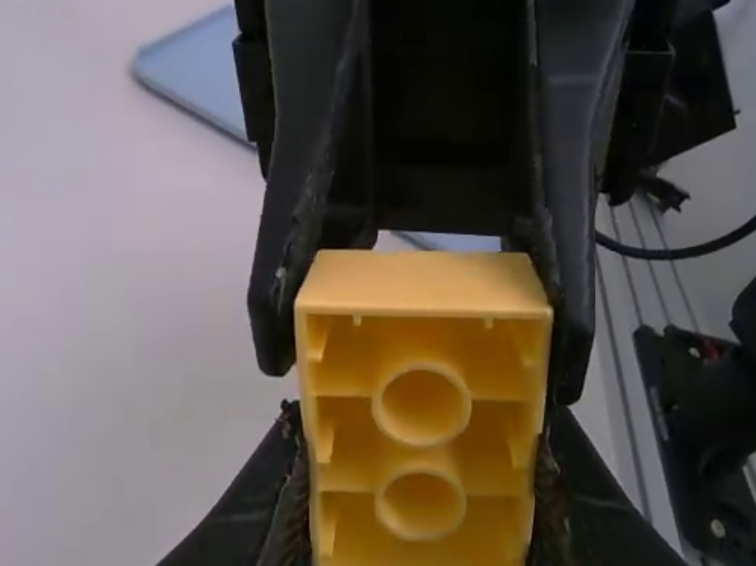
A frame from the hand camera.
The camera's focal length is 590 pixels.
Alignment to the yellow plastic block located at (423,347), two components please: lateral and vertical.
=> 0.4 cm to the right and 2.7 cm up.
